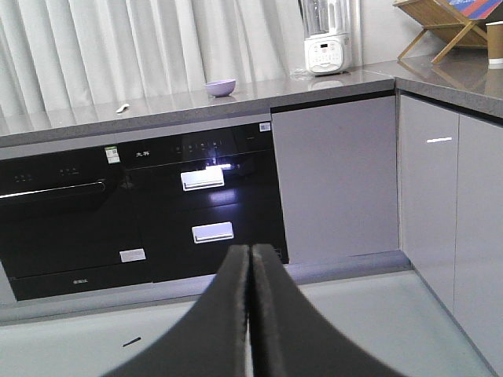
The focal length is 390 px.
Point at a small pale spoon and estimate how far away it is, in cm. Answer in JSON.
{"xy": [122, 109], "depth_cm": 163.7}
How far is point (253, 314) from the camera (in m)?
0.098
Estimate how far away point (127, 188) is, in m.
1.529
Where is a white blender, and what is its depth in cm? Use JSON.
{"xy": [326, 38], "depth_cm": 170.4}
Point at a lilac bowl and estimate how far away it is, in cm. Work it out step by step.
Pixel: (219, 87)
Edges: (206, 91), (235, 86)
Size in the image = √((235 - 206)² + (91 - 86)²) = 29 px
Physical size ≈ 11.9 cm
Depth = focal length · physical size / size in the image = 390 · 11.9 / 29 = 160.0 cm
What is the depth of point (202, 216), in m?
1.581
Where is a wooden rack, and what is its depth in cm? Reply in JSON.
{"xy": [440, 27], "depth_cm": 172.6}
